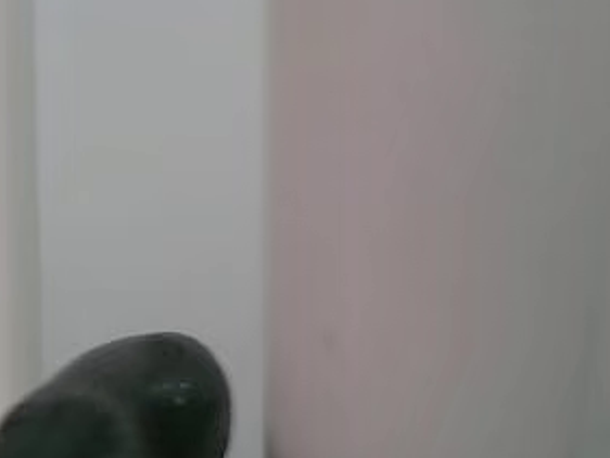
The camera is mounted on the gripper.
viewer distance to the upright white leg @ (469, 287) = 73 millimeters.
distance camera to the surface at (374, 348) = 76 millimeters.
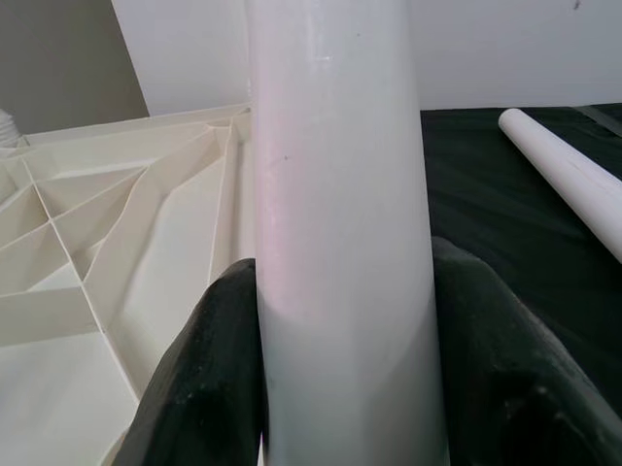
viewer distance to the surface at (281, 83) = 69 millimeters.
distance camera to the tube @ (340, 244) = 64 millimeters.
